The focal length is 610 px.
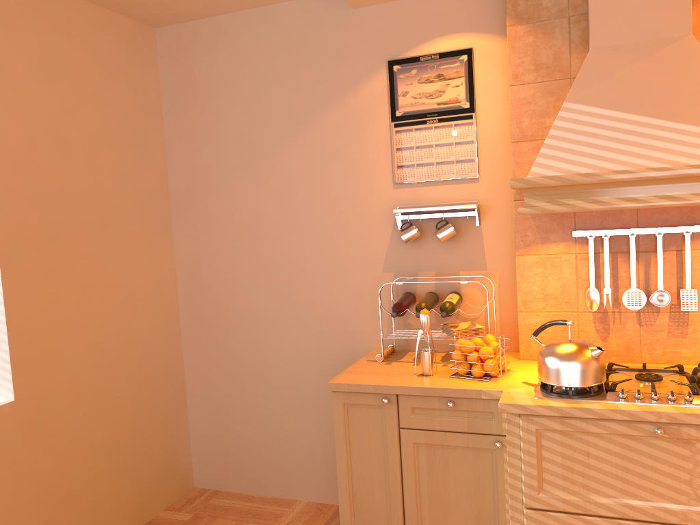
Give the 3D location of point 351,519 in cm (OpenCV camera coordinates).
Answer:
(1, 112, 263)

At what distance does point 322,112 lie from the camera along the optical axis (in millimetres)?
3132

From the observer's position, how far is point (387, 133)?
302 centimetres

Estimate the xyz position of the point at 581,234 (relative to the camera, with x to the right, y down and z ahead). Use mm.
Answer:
(983, -118, 2574)

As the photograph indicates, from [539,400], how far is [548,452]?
18 centimetres

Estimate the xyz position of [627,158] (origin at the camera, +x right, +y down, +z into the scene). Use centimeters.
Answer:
(95, -36, 208)

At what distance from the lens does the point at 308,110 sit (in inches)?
124

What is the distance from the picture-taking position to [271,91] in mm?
3225

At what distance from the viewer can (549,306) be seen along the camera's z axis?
2683 millimetres

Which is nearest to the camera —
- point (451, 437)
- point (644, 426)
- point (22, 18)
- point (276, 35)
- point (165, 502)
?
point (644, 426)

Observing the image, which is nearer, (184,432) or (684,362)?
(684,362)

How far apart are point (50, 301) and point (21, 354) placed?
0.87 feet

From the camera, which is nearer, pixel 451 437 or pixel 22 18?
pixel 451 437

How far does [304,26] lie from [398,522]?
7.94 ft

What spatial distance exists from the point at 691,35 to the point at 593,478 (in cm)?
161

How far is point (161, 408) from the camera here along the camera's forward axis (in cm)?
340

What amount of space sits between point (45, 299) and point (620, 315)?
8.22 ft

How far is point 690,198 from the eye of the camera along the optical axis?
198cm

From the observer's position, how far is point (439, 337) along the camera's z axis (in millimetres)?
3030

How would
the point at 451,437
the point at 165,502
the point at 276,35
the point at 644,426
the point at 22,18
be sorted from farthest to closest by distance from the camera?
the point at 165,502 > the point at 276,35 > the point at 22,18 > the point at 451,437 > the point at 644,426

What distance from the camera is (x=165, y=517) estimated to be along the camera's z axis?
330cm

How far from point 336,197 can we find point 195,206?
87 centimetres
